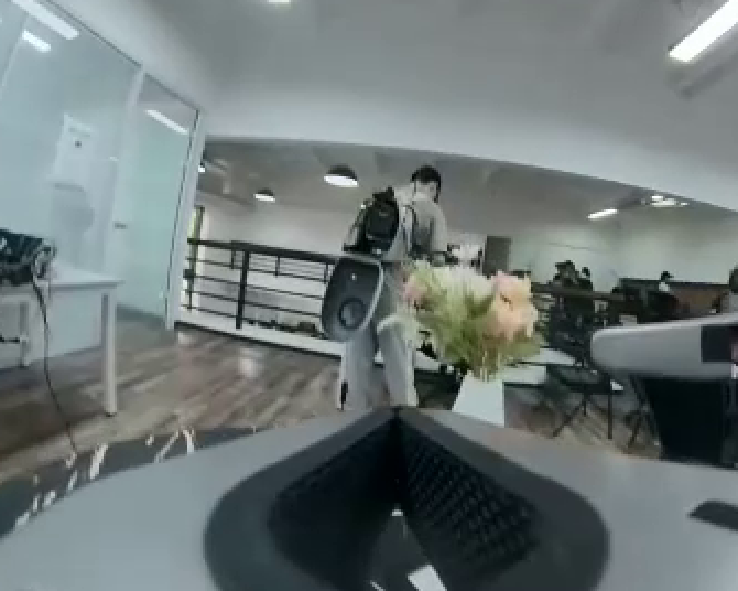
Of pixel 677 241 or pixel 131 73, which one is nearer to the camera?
pixel 131 73

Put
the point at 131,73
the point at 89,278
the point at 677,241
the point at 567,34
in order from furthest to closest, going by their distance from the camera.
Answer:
the point at 677,241 → the point at 567,34 → the point at 131,73 → the point at 89,278

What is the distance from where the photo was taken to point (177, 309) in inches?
134.37

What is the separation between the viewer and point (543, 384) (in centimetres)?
314.3

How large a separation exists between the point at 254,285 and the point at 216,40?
2.804 m

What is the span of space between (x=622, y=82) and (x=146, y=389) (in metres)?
5.190

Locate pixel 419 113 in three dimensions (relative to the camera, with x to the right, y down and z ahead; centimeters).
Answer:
(50.3, -181.9, 298.7)

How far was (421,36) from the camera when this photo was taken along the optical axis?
2.833 m

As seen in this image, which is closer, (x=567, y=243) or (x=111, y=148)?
(x=111, y=148)

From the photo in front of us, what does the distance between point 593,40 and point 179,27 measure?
4.277 metres

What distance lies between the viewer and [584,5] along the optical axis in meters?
2.058

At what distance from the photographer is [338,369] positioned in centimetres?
307.1

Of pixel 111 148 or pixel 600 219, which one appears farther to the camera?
pixel 600 219

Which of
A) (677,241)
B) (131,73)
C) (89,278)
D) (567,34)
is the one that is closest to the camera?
(89,278)

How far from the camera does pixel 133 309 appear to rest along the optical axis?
288.6 cm

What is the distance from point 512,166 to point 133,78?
11.914ft

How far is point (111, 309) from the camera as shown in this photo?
1.545 m

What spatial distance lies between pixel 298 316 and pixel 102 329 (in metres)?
2.232

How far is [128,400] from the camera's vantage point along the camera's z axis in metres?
1.804

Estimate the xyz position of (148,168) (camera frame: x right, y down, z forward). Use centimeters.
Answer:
(-210.1, -113.5, 267.7)

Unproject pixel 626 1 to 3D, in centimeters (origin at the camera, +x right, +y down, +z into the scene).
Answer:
(236.4, -261.1, 180.4)

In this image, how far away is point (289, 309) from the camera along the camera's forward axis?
12.083 feet

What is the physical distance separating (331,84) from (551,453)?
3.757 metres
